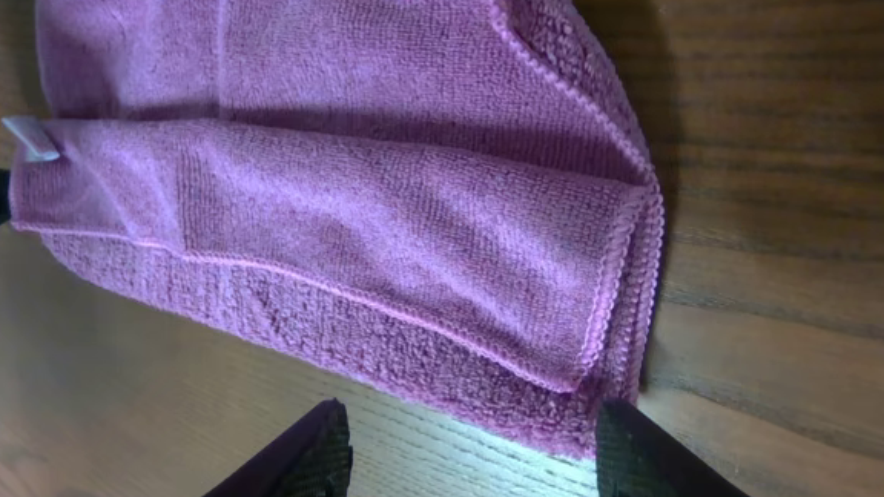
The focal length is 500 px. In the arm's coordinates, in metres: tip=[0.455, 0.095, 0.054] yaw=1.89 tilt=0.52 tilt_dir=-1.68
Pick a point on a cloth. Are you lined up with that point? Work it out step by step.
Cloth: pixel (350, 178)
Spot straight below the gripper: (548, 347)
Gap right in the picture ≈ -0.065 m
Gap up in the picture ≈ 0.043 m
Picture right, in the arm's axes = (cos(yaw), sin(yaw)) = (cos(1.89), sin(1.89)) = (-0.314, 0.949)
Picture up, in the arm's axes = (-sin(yaw), cos(yaw)) = (-0.949, -0.314)
Move = gap right × picture right + gap up × picture up = -0.065 × (-0.314, 0.949) + 0.043 × (-0.949, -0.314) = (-0.020, -0.075) m
New position = tip + move = (0.455, 0.095) + (-0.020, -0.075) = (0.435, 0.020) m
Length of the move = √((-0.020)² + (-0.075)²) = 0.078 m
Lined up (within 0.02 m)? 0.078 ≥ 0.02, so no
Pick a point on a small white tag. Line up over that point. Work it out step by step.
Small white tag: pixel (22, 126)
Spot straight below the gripper: (548, 347)
Gap right in the picture ≈ -0.264 m
Gap up in the picture ≈ 0.061 m
Picture right, in the arm's axes = (cos(yaw), sin(yaw)) = (cos(1.89), sin(1.89)) = (-0.314, 0.949)
Picture up, in the arm's axes = (-sin(yaw), cos(yaw)) = (-0.949, -0.314)
Move = gap right × picture right + gap up × picture up = -0.264 × (-0.314, 0.949) + 0.061 × (-0.949, -0.314) = (0.025, -0.270) m
New position = tip + move = (0.455, 0.095) + (0.025, -0.270) = (0.480, -0.175) m
Length of the move = √(0.025² + (-0.270)²) = 0.271 m
Lined up before moving (within 0.02 m)? 0.271 ≥ 0.02, so no
